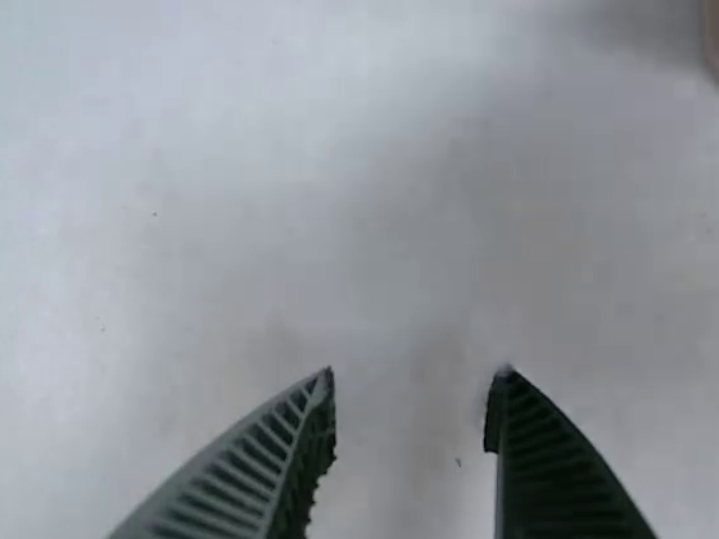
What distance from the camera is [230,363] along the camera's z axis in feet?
0.525

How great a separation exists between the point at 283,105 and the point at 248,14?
0.037 m

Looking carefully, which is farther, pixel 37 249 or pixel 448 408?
pixel 37 249

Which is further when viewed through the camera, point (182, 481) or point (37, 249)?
point (37, 249)

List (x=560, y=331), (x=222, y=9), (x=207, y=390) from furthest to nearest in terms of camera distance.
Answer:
(x=222, y=9) > (x=207, y=390) > (x=560, y=331)

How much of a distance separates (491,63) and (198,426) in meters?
0.126

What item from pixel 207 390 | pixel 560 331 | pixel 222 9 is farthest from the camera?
pixel 222 9

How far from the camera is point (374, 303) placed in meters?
0.150

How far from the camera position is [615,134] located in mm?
141

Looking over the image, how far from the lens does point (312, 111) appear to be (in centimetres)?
17.2

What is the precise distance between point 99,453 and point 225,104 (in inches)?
4.35

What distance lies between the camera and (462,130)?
0.155 metres

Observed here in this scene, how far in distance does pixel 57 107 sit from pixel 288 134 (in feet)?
0.309

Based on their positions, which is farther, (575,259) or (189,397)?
(189,397)

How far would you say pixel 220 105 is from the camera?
0.184 metres

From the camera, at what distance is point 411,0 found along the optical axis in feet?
0.558

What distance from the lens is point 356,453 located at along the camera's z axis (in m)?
0.142

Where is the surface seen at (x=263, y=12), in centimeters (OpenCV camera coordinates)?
(-3.0, -8.2, 18.7)

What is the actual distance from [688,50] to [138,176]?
15.9 centimetres

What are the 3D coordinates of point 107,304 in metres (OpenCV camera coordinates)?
(-0.077, 0.011, 0.179)

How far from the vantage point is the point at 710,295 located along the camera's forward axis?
12.6 cm

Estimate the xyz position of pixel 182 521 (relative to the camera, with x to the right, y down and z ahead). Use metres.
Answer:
(-0.026, 0.037, 0.084)

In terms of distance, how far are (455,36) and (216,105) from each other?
0.076 m
